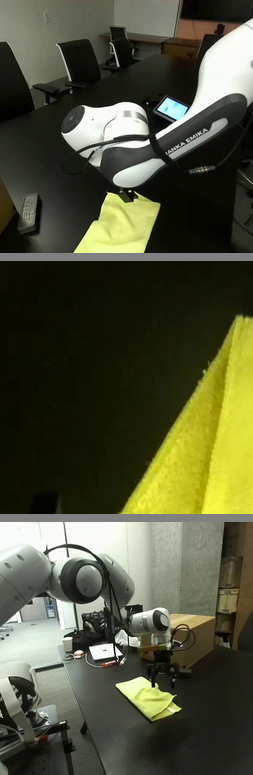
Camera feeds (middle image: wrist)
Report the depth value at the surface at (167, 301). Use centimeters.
28.5 cm

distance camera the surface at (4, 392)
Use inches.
11.7 in

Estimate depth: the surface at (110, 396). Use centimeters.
28.3 cm

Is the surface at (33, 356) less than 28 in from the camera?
Yes

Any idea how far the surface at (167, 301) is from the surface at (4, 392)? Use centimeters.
9.9 cm

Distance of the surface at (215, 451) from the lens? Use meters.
0.263 m

